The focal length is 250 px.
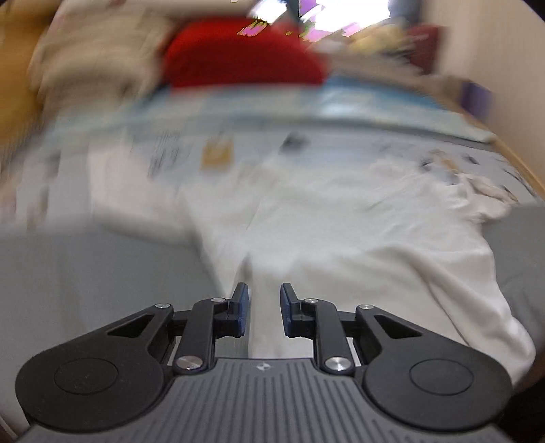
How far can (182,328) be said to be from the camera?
88mm

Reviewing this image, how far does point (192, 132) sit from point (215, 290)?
0.484 m

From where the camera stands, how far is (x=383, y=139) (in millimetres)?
564

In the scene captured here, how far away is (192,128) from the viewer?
637 millimetres

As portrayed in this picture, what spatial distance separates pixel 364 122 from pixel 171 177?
1.706 feet

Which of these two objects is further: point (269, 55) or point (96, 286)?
point (269, 55)

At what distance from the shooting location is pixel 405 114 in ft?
2.269

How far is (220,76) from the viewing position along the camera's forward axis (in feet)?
2.516

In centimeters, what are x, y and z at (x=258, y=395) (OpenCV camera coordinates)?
(-0.2, 3.8, 4.9)

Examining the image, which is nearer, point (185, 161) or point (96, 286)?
point (96, 286)

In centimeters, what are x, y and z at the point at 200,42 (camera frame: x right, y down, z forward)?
(-21.9, -62.1, 65.7)

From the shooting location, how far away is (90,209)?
0.416m

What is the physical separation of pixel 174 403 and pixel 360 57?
1594 mm

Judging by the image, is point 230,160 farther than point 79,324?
Yes

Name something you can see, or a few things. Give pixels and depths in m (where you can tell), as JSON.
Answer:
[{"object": "grey bed cover", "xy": [85, 273], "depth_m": 0.317}, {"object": "white cotton T-shirt", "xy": [358, 245]}, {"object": "folded red blanket", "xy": [245, 58], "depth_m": 0.719}]

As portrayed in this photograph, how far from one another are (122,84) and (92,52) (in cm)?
22.1

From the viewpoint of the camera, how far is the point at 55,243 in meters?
0.357

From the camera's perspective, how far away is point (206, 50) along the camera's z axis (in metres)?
0.676
